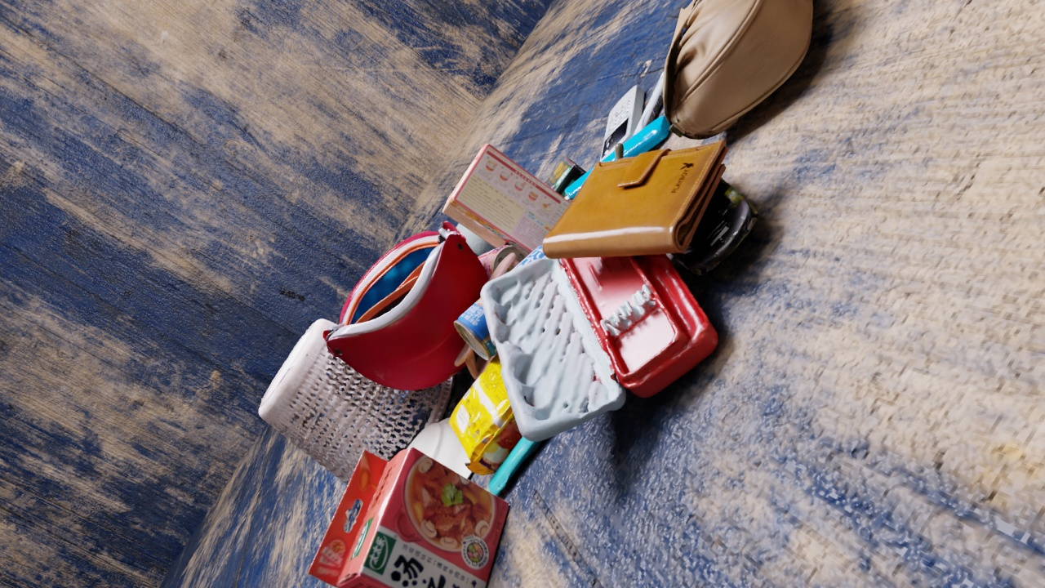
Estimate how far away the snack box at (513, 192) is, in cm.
85.2
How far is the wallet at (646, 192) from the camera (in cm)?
59.1
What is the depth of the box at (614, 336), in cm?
58.5
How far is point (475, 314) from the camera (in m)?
0.744
